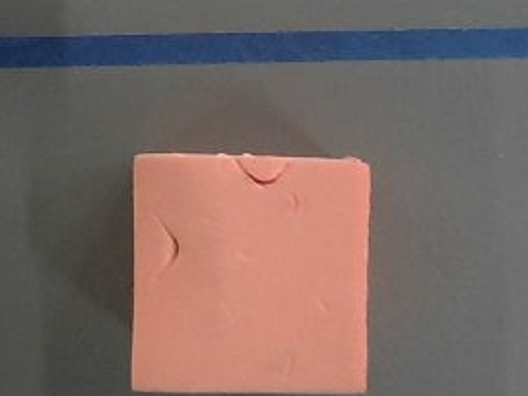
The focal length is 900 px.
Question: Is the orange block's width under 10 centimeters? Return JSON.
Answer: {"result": true}

